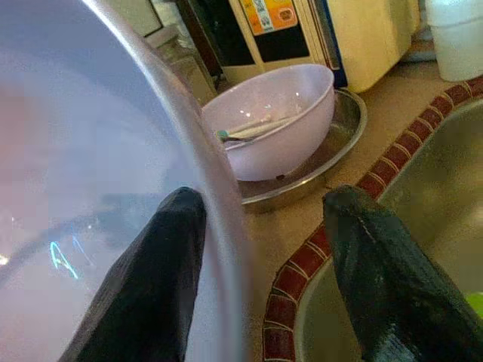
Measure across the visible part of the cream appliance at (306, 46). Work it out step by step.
Physical size ≈ 23.2 cm
Edges: (212, 46), (409, 46)
Apparent size = 409 - 212 = 197 px
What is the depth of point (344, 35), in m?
0.262
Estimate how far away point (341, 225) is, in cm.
8.3
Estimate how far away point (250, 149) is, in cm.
21.7
